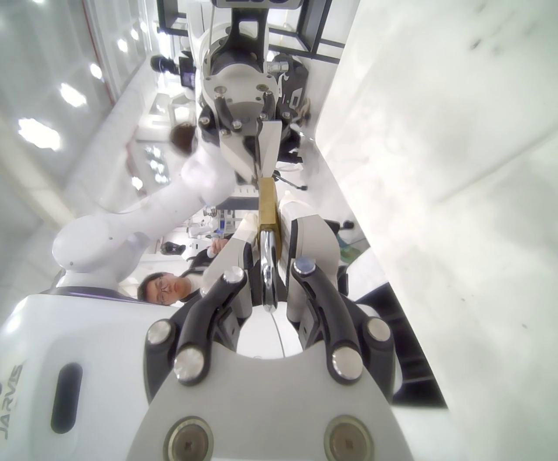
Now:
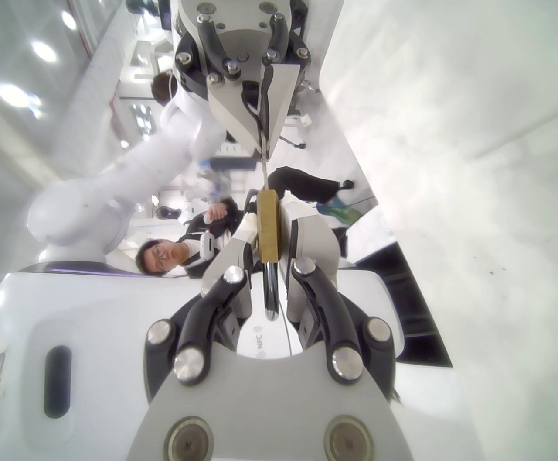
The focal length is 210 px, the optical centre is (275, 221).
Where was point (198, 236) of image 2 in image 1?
[200, 272]
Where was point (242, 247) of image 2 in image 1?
on the gripper
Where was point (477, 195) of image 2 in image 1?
[443, 230]
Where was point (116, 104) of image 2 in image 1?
[132, 146]
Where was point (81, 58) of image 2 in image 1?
[105, 105]
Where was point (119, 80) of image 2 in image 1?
[137, 125]
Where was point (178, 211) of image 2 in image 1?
[183, 247]
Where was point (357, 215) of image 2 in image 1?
[356, 254]
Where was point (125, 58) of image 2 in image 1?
[145, 107]
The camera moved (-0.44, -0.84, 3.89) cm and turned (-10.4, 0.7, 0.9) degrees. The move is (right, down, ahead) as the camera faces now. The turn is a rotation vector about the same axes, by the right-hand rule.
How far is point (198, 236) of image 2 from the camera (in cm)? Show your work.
In image 1: (200, 272)
Lens distortion: small
With the camera's turn undone = (200, 272) rotated by (10.4, -0.7, -0.9) degrees = (200, 234)
Shift in x = 200 - 198 = 2 px, too small to triangulate
Estimated depth: about 115.2 cm
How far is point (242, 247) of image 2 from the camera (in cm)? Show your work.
In image 1: it moves with the camera, so can't triangulate
Estimated depth: about 9.6 cm
